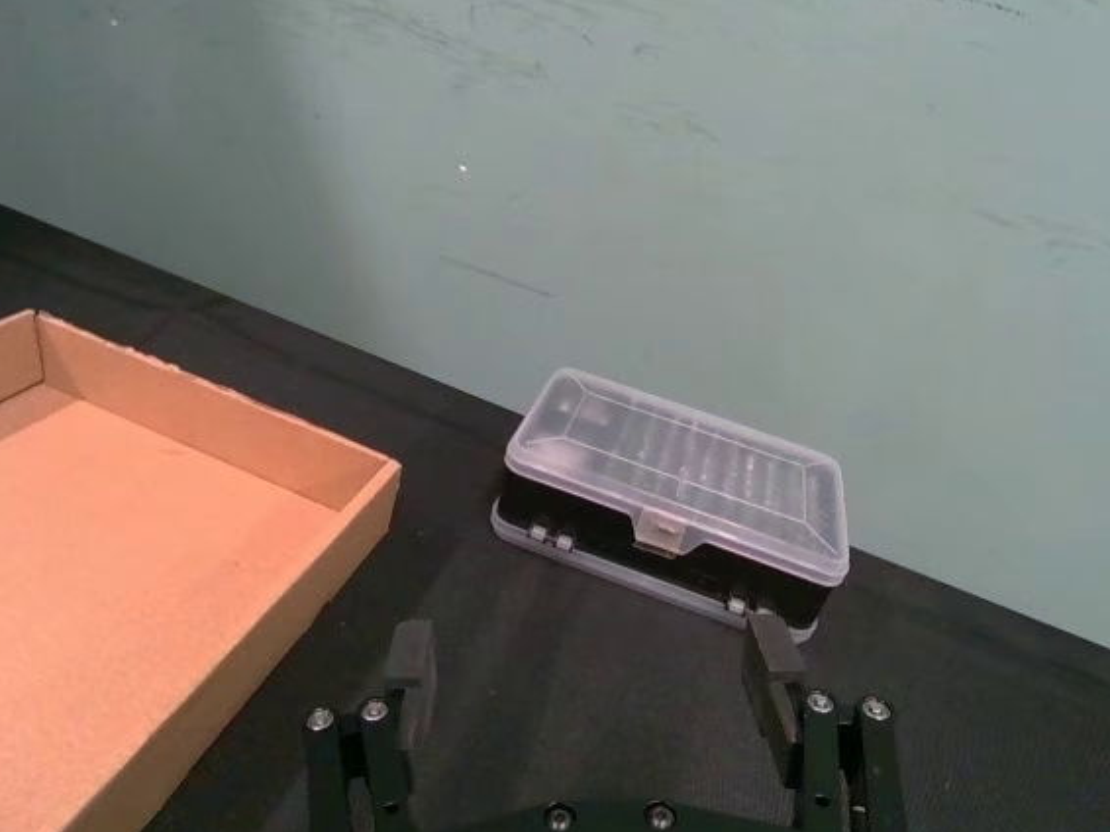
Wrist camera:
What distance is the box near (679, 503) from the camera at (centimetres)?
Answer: 33.7 cm.
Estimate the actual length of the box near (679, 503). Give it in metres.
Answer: 0.153 m.
